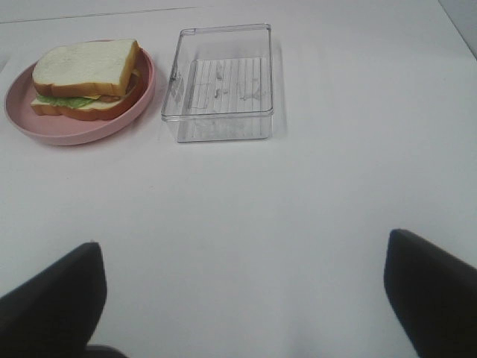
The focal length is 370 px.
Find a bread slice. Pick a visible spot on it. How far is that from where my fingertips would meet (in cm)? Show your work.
Where the fingertips would meet: pixel (239, 262), depth ≈ 12.0 cm
Bread slice: pixel (95, 67), depth ≈ 49.7 cm
Ahead = object depth - fingertip depth = 49.7 - 12.0 = 37.7 cm
Right of the fingertips ≈ -19.0 cm
Down from the fingertips ≈ -16.1 cm
Straight-line distance = √(ahead² + right² + down²) = √(37.7² + (-19.0)² + (-16.1)²) = 45.2 cm
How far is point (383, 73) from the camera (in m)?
0.511
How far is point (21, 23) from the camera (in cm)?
69.2
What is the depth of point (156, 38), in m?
0.621
